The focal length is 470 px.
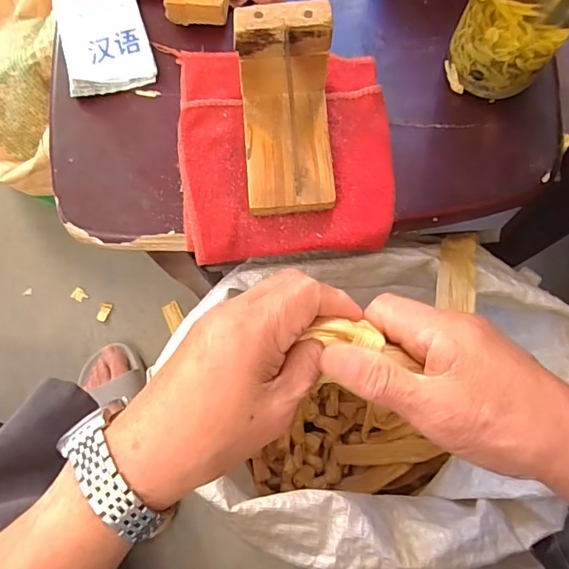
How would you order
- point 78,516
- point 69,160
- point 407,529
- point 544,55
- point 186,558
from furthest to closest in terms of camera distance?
point 186,558, point 407,529, point 69,160, point 544,55, point 78,516

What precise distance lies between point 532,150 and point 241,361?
0.28 m

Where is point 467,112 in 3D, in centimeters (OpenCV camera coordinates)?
(14.0, -13.2, 36.2)

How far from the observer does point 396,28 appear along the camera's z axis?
1.246 feet

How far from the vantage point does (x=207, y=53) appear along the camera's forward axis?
1.213 ft

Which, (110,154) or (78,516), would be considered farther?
(110,154)

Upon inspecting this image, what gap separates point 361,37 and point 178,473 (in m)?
0.35

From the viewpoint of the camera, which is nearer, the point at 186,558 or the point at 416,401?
the point at 416,401

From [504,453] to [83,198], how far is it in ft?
1.03

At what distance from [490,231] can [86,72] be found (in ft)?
1.38

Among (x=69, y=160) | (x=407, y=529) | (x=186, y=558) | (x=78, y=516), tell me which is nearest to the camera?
(x=78, y=516)

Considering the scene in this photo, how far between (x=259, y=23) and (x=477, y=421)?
0.25 m

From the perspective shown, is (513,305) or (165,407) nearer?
(165,407)

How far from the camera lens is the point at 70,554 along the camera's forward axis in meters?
0.20

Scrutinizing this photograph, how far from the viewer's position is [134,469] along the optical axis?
0.21m

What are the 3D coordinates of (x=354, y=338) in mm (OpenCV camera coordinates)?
(37, 29, 248)

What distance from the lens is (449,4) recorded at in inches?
15.08

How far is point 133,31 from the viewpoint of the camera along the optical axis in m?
0.37

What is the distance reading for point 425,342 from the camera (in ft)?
0.79

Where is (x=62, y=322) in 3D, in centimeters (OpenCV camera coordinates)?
(-36.9, 6.3, 77.7)

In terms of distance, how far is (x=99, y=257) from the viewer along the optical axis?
0.79 metres

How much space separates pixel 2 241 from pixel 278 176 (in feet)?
2.28

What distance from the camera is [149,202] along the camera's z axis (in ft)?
1.14
